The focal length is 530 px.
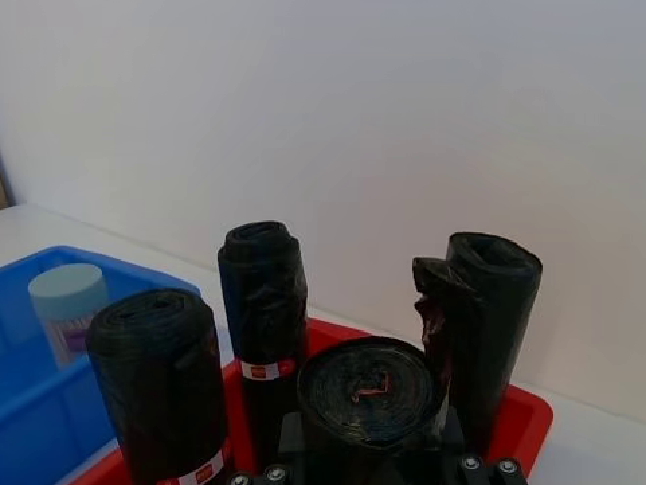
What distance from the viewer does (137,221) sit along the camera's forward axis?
25.22 inches

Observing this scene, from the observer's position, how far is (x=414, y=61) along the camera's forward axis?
35.6 cm

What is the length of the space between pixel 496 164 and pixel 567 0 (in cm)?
10.4

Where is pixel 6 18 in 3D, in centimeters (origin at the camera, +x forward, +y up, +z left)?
(63.2, 25.4, 35.9)

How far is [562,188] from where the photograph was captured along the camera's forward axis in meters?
0.328

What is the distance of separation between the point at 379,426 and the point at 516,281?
10.8 centimetres

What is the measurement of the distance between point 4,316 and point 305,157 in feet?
0.919

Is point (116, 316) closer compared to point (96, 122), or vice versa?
point (116, 316)

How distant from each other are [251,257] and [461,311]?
101 millimetres

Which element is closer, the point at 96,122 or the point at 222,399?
the point at 222,399

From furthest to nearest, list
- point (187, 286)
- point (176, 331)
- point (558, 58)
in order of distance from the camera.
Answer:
point (187, 286)
point (558, 58)
point (176, 331)

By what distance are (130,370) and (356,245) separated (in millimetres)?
282

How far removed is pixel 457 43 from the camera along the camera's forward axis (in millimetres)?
334

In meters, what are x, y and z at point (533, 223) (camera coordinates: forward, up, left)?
(0.348, 0.013, -0.142)

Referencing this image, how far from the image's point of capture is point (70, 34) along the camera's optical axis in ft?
1.883

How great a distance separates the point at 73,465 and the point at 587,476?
0.327 m

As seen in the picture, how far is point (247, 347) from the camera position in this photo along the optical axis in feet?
0.903

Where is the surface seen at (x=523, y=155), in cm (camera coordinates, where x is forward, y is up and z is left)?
(33.5, 5.6, -12.9)

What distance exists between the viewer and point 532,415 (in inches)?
10.40

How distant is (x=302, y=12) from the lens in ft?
1.295

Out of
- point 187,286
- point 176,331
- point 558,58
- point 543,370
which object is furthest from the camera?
point 187,286

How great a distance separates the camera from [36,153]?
0.716m

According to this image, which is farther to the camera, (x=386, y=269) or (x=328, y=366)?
(x=386, y=269)
